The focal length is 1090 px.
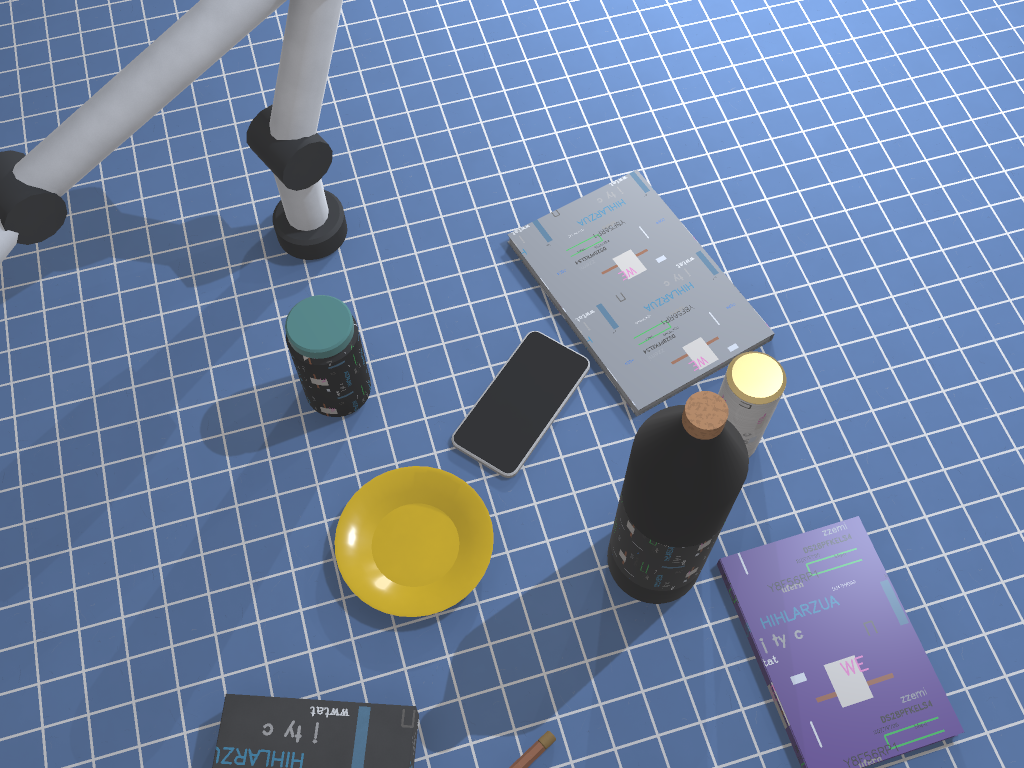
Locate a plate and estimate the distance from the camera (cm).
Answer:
(414, 541), 102.7 cm

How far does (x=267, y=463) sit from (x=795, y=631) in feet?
1.715

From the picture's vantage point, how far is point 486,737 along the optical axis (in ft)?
3.109

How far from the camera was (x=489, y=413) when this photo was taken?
1.086 metres

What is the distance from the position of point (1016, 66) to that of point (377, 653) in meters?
1.018

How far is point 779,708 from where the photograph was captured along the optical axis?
951mm

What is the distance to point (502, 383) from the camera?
3.614 ft

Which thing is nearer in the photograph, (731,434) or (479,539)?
(731,434)

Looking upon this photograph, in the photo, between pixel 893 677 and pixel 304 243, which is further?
pixel 304 243

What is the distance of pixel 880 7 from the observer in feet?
4.465

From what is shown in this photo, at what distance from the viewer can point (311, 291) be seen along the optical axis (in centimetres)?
116.3

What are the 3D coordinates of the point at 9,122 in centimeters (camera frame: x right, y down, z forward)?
(-58.6, -30.5, 127.2)

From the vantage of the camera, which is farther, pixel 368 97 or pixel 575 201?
pixel 368 97

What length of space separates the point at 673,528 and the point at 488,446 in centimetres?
28.2

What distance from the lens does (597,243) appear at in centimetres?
117.5

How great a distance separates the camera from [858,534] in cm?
101.9

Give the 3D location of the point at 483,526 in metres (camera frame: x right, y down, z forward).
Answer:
(-0.027, 0.134, 1.021)

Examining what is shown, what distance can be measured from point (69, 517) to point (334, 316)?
0.327 meters
